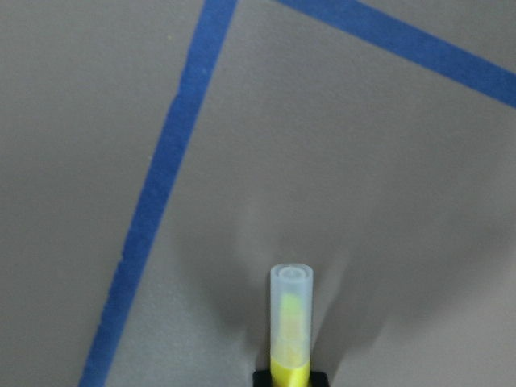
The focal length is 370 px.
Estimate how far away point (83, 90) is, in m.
0.129
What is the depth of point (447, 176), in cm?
13.8
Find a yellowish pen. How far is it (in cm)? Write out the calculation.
Pixel: (293, 278)
Edges: (271, 325), (311, 325)
Span in the image = 311 - 271 = 40 px
Physical span: about 1.5 cm
Depth = focal length * physical span / span in the image = 370 * 1.5 / 40 = 13.9 cm
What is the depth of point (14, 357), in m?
0.153
